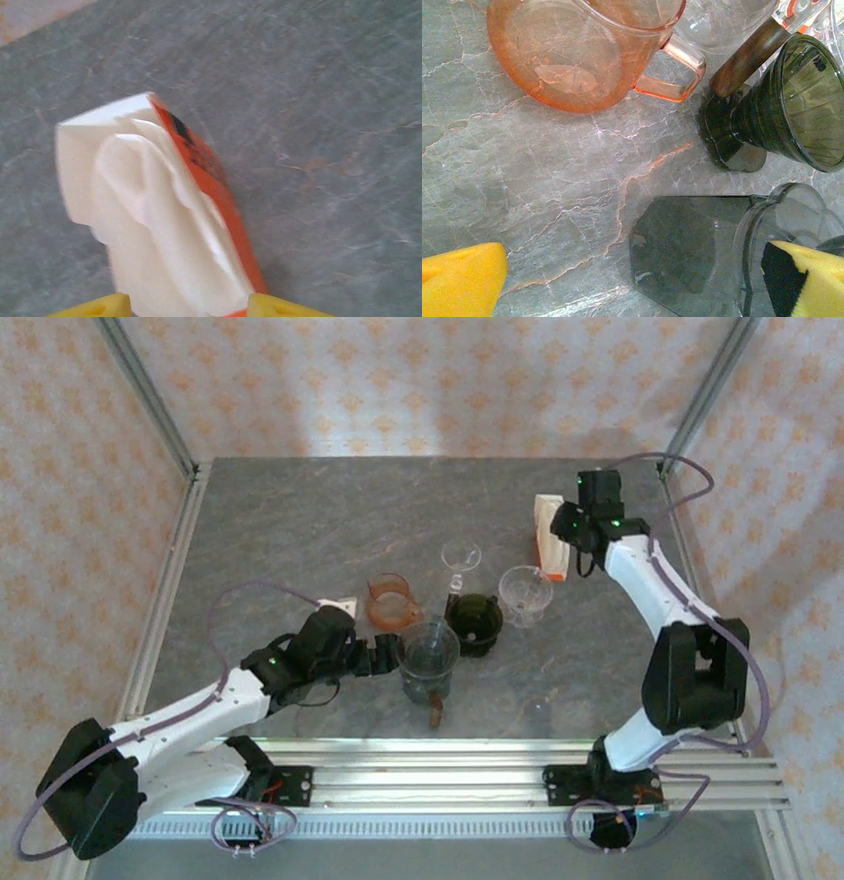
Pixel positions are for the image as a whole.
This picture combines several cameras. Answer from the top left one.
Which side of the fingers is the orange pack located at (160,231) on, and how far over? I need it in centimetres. left by 1.4 cm
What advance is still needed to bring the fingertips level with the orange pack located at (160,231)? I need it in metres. 0.061 m
